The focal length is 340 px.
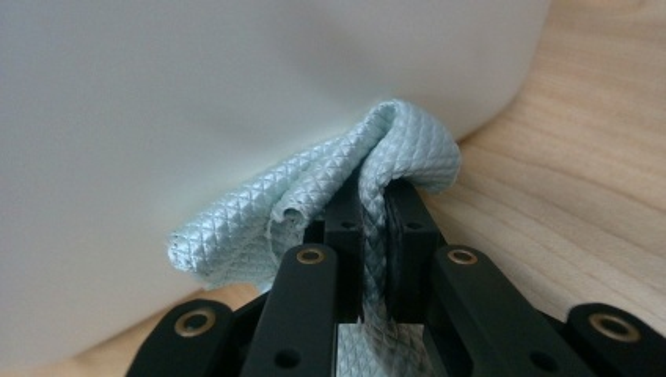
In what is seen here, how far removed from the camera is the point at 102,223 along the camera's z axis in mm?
86

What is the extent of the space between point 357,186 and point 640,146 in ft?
0.351

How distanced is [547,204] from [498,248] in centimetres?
2.4

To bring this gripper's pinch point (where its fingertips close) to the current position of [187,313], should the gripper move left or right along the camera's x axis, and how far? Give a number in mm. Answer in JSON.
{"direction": "left", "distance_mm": 35}

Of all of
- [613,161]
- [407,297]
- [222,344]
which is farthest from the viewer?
[613,161]

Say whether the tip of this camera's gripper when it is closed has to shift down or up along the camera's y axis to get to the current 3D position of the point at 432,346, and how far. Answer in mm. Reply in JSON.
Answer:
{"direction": "down", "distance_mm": 26}

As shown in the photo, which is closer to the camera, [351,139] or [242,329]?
[242,329]

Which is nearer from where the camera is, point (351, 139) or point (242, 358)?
point (242, 358)

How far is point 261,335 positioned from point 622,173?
0.134 meters

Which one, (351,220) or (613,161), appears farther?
(613,161)

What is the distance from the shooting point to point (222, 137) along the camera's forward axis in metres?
0.084

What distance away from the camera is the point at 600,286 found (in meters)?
0.105

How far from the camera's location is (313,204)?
0.287 ft

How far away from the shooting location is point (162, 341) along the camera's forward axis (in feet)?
0.178

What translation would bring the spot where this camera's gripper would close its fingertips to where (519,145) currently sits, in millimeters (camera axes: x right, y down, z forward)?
(65, -24, 22)

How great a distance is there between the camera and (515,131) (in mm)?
137

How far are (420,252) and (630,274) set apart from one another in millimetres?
79

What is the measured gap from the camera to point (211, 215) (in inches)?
3.53

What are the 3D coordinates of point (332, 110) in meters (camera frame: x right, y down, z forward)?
(0.000, -0.021, 0.092)

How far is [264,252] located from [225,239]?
0.052 feet

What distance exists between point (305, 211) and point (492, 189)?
0.080 m

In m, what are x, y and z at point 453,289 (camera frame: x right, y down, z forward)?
(0.022, 0.018, 0.061)

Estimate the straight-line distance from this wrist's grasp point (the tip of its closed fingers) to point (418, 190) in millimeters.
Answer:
27

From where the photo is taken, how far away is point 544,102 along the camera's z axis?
14.0 cm

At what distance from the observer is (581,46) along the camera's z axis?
148 millimetres

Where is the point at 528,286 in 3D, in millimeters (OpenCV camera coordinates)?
(64, 32, 110)

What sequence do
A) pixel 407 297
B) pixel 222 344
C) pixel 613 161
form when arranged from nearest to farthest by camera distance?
1. pixel 222 344
2. pixel 407 297
3. pixel 613 161
